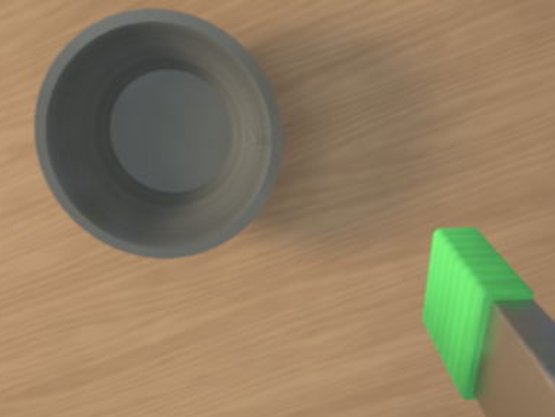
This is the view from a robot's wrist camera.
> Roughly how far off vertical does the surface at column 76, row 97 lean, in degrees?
35 degrees.
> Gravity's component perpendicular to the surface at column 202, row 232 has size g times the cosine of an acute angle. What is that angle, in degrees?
54 degrees.
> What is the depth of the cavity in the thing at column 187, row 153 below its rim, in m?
0.03 meters.
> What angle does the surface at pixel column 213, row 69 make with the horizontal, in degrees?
55 degrees.
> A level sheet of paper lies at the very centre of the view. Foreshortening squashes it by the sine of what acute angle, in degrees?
74 degrees.
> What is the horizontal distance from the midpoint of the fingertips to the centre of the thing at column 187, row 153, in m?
0.04 meters.
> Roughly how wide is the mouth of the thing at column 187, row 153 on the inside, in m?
0.09 meters.
